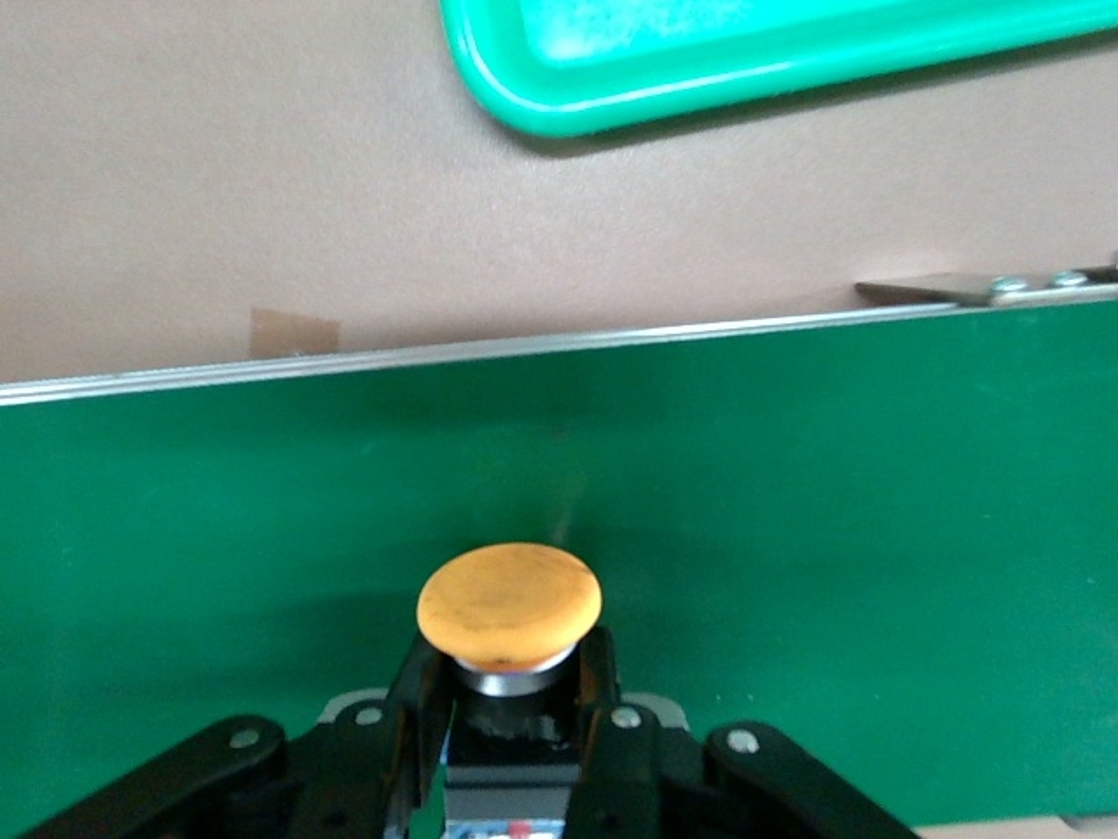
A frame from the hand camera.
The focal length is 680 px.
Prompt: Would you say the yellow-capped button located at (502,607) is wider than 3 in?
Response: No

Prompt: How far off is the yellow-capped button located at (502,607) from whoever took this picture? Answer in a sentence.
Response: From where the picture was taken, the yellow-capped button located at (502,607) is about 14.2 cm away.

